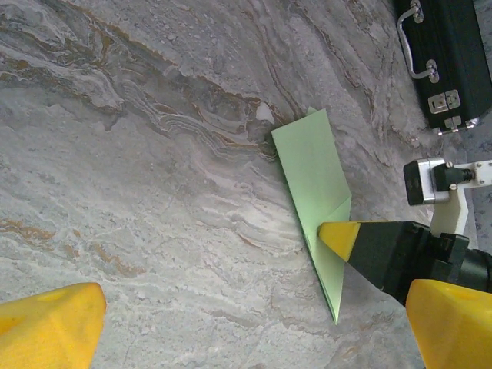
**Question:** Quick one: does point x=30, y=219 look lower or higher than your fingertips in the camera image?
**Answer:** Higher.

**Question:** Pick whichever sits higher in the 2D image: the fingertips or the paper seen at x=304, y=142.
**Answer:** The paper seen at x=304, y=142.

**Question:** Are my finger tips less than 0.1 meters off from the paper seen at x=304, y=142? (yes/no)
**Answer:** No.

